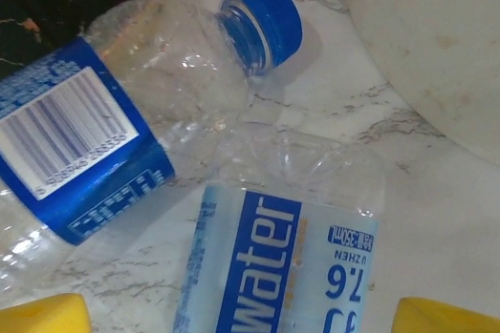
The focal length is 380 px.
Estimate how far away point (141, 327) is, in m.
0.152
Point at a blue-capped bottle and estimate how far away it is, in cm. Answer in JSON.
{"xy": [51, 152], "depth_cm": 10.2}
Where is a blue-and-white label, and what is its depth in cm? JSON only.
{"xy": [63, 135], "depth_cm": 10.3}
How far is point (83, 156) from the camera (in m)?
0.104
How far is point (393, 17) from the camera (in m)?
0.161
